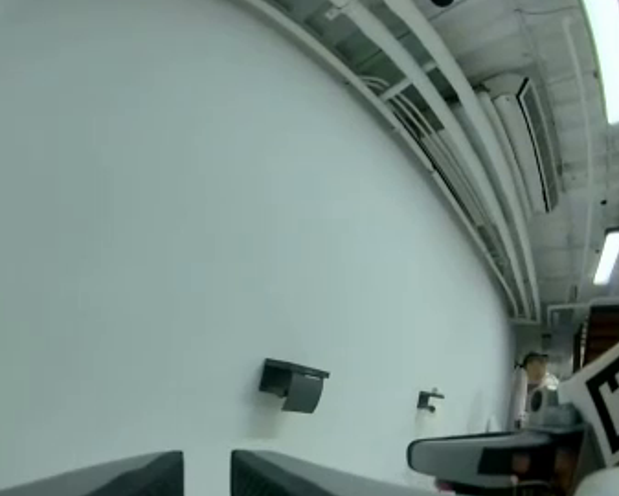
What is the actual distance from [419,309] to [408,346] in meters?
0.234

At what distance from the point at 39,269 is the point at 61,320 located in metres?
0.121

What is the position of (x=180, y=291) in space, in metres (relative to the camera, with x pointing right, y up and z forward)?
(-0.301, -0.095, 0.607)

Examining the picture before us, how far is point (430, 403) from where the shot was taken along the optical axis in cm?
147.3

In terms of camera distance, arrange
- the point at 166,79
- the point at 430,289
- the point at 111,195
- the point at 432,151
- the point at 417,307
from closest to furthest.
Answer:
the point at 111,195, the point at 166,79, the point at 417,307, the point at 430,289, the point at 432,151

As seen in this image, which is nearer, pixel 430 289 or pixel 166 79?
pixel 166 79

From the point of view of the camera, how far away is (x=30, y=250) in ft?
1.247

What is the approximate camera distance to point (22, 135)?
0.414 m

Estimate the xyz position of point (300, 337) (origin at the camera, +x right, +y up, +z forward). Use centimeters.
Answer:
(-2.0, -27.5, 85.6)

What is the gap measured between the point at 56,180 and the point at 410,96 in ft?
5.798

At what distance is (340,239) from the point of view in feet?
3.645

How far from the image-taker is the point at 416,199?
1.776m

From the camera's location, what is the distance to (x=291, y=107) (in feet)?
3.634

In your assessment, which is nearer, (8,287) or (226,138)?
(8,287)

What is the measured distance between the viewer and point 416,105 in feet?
5.541

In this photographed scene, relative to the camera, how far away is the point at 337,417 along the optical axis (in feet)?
3.006

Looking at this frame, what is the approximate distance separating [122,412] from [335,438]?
2.534ft

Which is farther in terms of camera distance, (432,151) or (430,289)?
(432,151)

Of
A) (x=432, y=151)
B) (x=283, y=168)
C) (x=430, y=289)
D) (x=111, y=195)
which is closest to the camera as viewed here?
(x=111, y=195)

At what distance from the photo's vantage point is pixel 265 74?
1.061 metres

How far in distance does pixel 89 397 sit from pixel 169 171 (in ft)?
1.941

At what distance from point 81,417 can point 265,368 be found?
49.9 cm

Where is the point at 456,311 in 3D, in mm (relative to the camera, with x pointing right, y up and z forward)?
(1067, -399, 2002)
